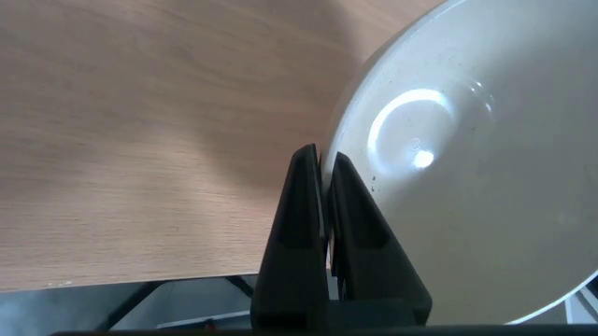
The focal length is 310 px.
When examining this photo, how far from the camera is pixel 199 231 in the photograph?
178 millimetres

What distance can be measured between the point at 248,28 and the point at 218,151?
0.082 meters

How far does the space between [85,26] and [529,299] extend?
24.7 centimetres

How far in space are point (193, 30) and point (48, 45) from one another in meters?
0.070

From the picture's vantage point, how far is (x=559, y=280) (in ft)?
0.447

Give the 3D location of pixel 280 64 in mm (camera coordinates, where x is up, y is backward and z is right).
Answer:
(73, -208, -11)

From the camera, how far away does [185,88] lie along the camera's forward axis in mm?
175

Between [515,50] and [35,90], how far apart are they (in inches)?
8.65

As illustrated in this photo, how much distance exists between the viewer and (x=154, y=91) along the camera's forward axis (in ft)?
0.544

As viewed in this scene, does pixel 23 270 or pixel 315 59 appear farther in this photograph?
pixel 315 59

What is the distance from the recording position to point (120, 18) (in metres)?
0.156

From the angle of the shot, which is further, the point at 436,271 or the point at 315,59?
the point at 315,59

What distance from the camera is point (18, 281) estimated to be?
133mm

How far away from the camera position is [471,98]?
15.6 cm

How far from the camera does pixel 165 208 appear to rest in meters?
0.168

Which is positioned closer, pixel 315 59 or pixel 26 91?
pixel 26 91

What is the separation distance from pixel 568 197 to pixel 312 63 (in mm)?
169

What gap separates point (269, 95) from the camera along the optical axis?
205 millimetres

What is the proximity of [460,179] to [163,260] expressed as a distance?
169mm

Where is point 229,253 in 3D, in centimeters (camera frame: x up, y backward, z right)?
(-5.0, -18.7, -4.2)

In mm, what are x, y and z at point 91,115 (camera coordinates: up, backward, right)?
(28, -150, -102)
